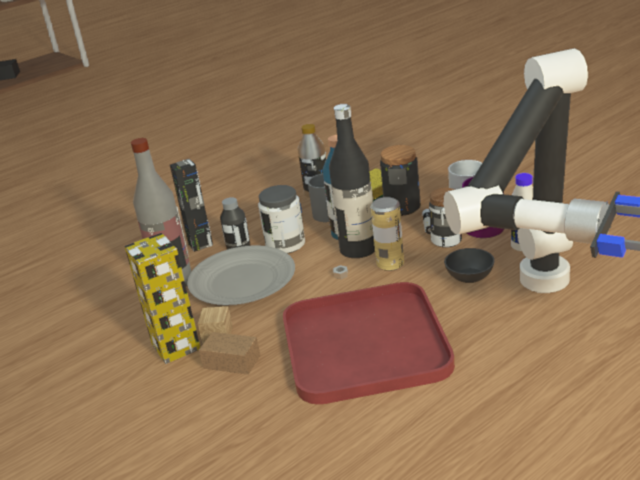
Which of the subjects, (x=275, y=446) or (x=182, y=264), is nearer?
(x=275, y=446)

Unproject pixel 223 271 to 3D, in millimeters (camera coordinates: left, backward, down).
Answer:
(191, -1642, 62)

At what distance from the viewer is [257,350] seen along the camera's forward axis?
1.383 metres

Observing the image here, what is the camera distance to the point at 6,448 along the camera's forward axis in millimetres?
1274

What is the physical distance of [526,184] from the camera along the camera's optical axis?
4.981ft

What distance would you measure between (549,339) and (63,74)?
2200 millimetres

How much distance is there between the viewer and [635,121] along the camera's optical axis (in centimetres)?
202.3

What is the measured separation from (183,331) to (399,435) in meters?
0.421

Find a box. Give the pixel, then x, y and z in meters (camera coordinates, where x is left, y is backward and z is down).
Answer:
(230, 353), at (0.145, -1.346, 0.184)

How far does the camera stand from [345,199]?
5.143 ft

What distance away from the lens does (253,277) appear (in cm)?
160.9

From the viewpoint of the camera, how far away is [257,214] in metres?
1.844

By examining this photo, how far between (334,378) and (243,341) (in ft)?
0.546

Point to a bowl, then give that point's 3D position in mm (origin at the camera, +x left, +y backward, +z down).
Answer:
(469, 264), at (-278, -1546, 46)

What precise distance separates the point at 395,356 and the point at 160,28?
7.830ft

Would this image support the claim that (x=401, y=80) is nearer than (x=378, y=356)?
No

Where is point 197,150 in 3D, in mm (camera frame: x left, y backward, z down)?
(325, -2204, -238)

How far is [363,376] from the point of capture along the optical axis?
51.71 inches

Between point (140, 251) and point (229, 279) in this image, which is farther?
point (229, 279)
